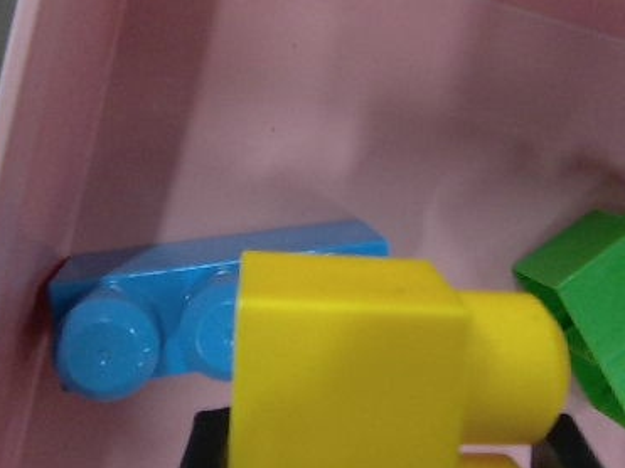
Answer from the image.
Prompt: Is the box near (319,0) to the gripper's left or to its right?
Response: Left.

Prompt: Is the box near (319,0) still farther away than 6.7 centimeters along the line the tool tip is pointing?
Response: Yes.

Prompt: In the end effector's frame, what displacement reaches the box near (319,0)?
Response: Left by 1.8 centimeters / up by 10.0 centimeters / forward by 10.8 centimeters.

